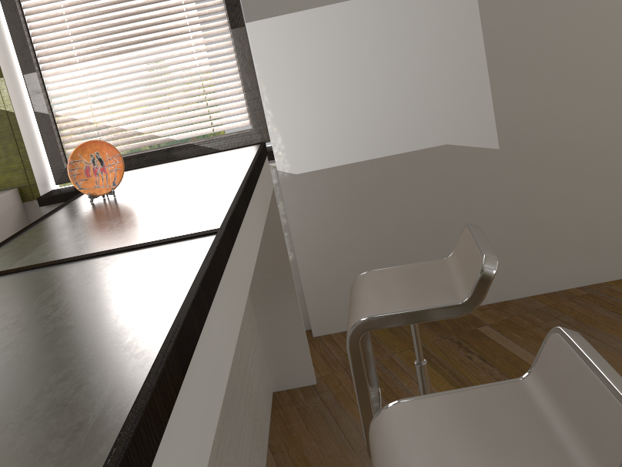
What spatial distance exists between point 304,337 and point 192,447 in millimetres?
2206

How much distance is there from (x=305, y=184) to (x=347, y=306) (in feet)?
2.27

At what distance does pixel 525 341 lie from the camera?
3133 mm

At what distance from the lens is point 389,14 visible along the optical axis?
3.24m

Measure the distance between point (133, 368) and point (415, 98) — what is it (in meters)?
2.74

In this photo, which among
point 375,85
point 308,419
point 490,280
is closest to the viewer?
point 490,280

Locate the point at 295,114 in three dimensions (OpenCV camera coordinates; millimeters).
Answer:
(-74, -585, 3361)

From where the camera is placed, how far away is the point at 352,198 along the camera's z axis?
347 centimetres

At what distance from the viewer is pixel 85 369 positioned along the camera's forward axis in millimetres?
868

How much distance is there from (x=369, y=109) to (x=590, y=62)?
1088mm

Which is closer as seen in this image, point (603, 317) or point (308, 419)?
point (308, 419)

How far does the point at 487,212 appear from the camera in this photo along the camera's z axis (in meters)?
3.49

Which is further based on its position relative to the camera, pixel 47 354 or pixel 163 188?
pixel 163 188

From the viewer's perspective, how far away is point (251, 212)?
1.99 meters

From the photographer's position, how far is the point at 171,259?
1.32 m

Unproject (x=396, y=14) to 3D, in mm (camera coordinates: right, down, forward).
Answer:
(407, -1039, 3245)

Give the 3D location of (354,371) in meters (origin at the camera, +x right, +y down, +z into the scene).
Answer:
(0.12, 0.38, 1.90)

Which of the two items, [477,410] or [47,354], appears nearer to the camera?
[47,354]

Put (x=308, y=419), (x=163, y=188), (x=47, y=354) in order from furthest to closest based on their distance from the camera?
1. (x=308, y=419)
2. (x=163, y=188)
3. (x=47, y=354)

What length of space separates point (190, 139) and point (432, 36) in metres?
12.1

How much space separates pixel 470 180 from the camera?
345cm

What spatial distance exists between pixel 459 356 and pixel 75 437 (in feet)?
8.60

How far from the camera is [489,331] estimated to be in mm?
3306
